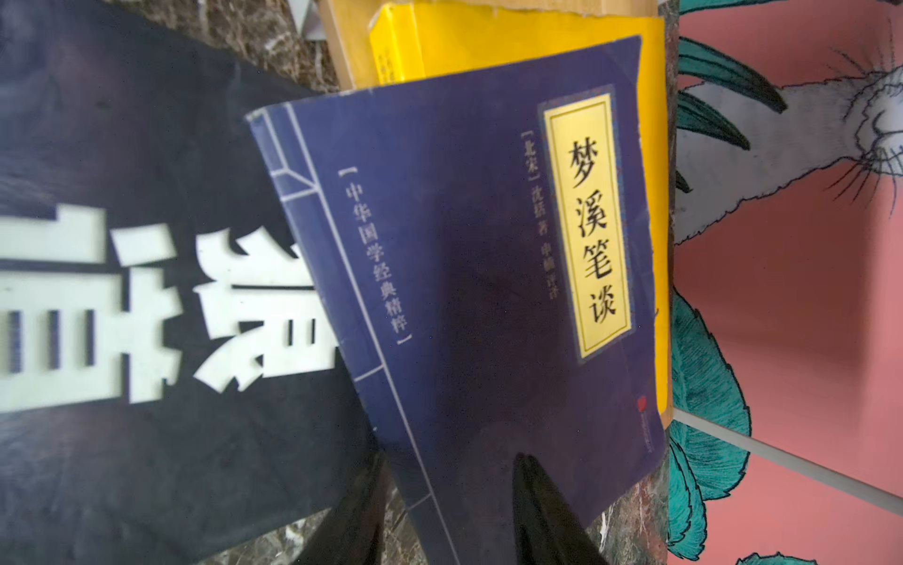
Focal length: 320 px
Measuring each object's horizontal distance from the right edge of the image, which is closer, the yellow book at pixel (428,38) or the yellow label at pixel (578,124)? The yellow label.
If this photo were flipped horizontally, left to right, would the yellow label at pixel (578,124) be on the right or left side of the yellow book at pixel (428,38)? Left.
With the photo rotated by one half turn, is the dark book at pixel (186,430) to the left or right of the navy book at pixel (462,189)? Right.
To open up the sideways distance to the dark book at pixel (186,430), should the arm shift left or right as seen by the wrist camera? Right.
